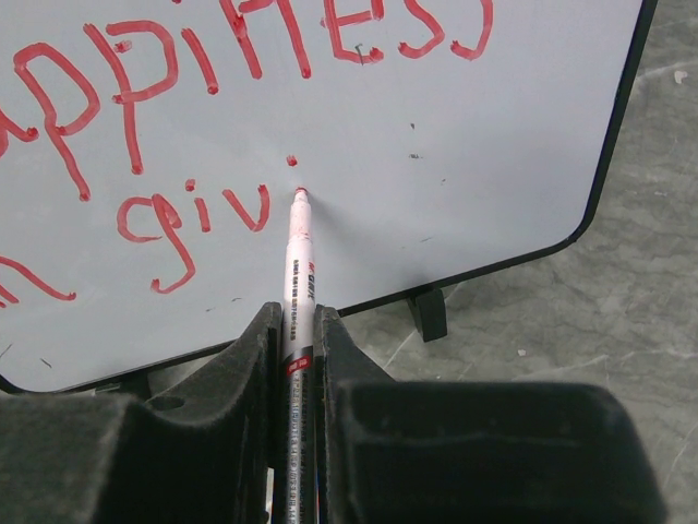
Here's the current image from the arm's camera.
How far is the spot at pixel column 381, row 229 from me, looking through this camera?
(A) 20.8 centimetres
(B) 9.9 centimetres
A
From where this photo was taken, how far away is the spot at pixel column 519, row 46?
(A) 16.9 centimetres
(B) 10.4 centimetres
A
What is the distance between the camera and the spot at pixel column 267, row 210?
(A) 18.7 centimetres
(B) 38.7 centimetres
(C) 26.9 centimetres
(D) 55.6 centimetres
A
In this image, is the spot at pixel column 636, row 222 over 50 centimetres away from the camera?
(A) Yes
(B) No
B
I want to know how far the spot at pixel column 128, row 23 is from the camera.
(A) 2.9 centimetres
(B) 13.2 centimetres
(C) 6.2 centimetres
B
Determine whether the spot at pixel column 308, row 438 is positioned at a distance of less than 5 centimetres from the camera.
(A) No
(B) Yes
A
